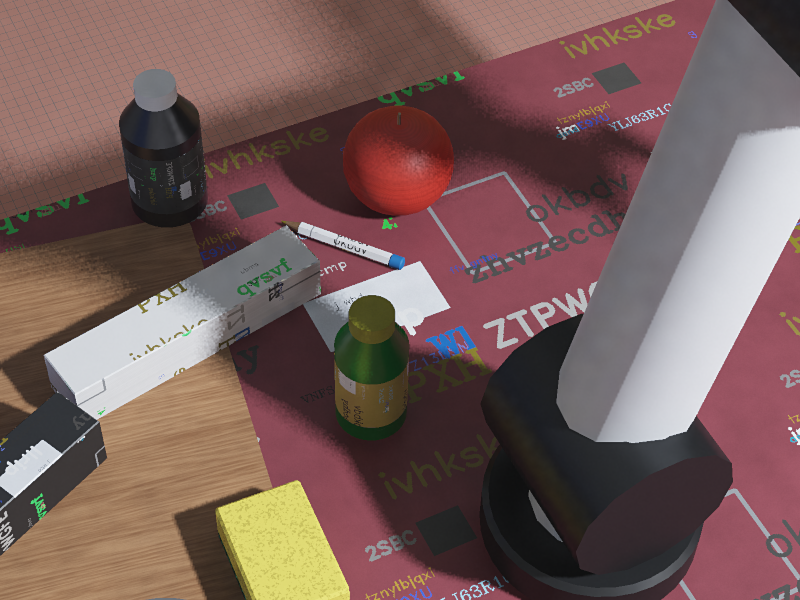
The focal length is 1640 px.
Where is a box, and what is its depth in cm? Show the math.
Location: (185, 323)
Endpoints: (59, 392), (314, 256)
Size in pixels = sqrt((314 - 59)^2 + (392 - 256)^2) = 289 px
True size: about 20.2 cm
Distance from the camera = focal length * true size / size in pixels = 1640 * 20.2 / 289 = 114.6 cm
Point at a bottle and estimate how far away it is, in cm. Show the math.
Location: (163, 152)
Endpoints: (123, 152), (201, 143)
Size in pixels = sqrt((201 - 123)^2 + (152 - 143)^2) = 79 px
True size: about 5.7 cm
Distance from the camera = focal length * true size / size in pixels = 1640 * 5.7 / 79 = 118.3 cm
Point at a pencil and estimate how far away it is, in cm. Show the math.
Location: (347, 244)
Endpoints: (283, 221), (403, 264)
Size in pixels = sqrt((403 - 283)^2 + (264 - 221)^2) = 127 px
True size: about 9.9 cm
Distance from the camera = focal length * true size / size in pixels = 1640 * 9.9 / 127 = 127.8 cm
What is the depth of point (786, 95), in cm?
76.4
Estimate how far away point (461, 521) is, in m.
1.07
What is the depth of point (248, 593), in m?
1.01
